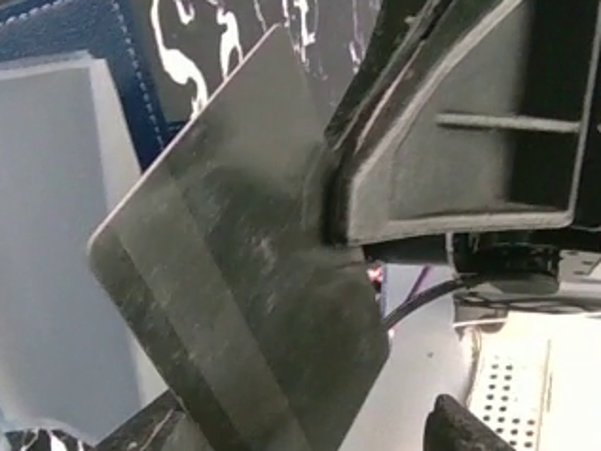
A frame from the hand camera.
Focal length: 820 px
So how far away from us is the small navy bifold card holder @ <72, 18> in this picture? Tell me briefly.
19.5 centimeters or so.
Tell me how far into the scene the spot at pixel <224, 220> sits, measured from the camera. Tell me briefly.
12.7 centimeters, roughly.
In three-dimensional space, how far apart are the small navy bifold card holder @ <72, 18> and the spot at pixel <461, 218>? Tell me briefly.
roughly 10.0 centimeters
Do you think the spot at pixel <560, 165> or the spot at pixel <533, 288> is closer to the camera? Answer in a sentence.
The nearer one is the spot at pixel <560, 165>.
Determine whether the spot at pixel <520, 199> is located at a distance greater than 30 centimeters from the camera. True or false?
false
